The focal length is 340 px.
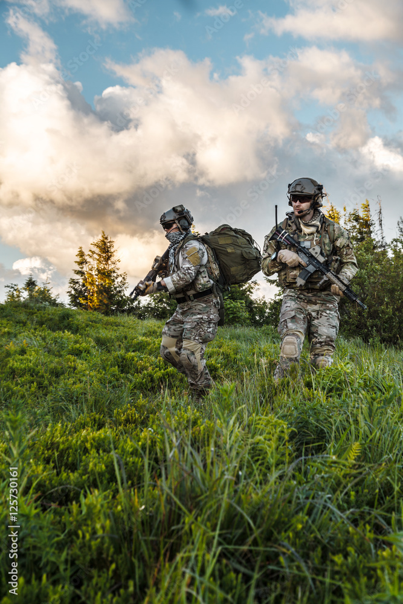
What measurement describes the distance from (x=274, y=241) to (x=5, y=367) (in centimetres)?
413

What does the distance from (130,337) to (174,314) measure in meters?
2.82

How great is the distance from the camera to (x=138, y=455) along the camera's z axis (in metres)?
2.13

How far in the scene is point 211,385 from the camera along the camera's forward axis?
436cm

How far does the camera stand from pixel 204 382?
4.36 m

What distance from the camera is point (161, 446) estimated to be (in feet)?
6.52

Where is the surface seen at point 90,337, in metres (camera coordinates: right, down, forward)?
(-2.35, 0.75, 7.29)

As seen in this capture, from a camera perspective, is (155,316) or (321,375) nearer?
(321,375)

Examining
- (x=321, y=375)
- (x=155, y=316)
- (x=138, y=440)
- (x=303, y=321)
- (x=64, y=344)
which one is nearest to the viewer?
(x=138, y=440)

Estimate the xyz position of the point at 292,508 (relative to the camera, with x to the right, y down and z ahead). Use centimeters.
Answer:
(38, 87, 145)

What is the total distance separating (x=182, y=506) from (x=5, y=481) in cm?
95

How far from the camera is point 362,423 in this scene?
2.10 metres

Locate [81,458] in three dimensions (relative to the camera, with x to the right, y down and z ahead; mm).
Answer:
(-765, 1003, 2201)

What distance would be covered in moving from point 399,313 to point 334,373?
214 inches

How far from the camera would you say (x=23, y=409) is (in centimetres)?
321

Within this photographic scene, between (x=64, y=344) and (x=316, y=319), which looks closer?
(x=316, y=319)

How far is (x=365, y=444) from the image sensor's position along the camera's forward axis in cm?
190

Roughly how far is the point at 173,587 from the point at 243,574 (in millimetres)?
323

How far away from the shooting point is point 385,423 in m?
2.21

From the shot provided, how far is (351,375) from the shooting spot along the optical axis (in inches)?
123

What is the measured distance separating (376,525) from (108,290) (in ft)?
79.5

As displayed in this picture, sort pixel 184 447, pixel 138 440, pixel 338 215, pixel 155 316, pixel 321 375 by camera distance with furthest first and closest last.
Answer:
pixel 338 215, pixel 155 316, pixel 321 375, pixel 138 440, pixel 184 447

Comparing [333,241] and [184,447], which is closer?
[184,447]
